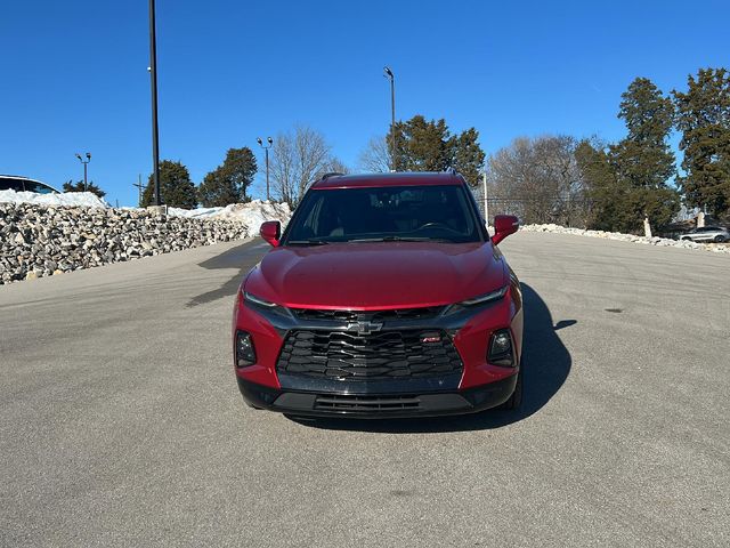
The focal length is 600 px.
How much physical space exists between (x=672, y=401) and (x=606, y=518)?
1.95 metres

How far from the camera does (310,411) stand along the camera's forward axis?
3.55 m

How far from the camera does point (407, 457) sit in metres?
3.58

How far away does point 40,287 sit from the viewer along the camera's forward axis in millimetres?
12516

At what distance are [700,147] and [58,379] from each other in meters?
51.8

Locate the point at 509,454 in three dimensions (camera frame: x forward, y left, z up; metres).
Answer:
(3.57, -0.86, -1.08)

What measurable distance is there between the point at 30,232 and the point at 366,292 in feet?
52.4

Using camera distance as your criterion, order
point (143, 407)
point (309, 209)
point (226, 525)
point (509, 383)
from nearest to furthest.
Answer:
point (226, 525) < point (509, 383) < point (143, 407) < point (309, 209)

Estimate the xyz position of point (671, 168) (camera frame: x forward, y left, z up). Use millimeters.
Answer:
(51156, -26291, 9057)

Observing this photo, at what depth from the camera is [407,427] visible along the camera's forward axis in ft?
13.1

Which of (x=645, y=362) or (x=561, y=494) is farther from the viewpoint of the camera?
(x=645, y=362)

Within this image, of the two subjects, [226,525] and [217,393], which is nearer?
[226,525]

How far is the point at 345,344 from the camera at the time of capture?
3477 millimetres

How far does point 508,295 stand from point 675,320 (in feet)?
14.6

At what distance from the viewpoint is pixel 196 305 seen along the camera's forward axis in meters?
8.91

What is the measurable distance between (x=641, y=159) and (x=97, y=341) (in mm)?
52335

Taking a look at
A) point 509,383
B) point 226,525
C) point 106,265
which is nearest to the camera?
point 226,525

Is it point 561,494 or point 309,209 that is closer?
point 561,494

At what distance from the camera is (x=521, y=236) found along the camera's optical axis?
76.0 feet

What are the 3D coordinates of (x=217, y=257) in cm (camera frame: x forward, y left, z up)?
(1650, 409, 46)

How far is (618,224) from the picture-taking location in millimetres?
49500

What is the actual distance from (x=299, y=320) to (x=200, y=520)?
1.20 m

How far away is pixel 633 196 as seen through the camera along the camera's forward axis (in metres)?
48.6
